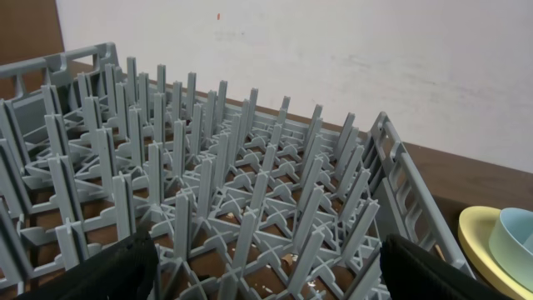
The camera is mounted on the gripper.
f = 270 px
Input: how much left or right till im lined up with the light blue bowl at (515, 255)
Use inches.
Output: Right 11 inches
Input: How far in front of the tool tip does the light blue bowl sit along the gripper's pointing direction, ignoring sideways offset? Use inches.
Output: Around 6 inches
Input: How far up or down in the gripper frame must the TCP shift to be aligned with the light blue bowl? Use inches.
Output: Down 7 inches
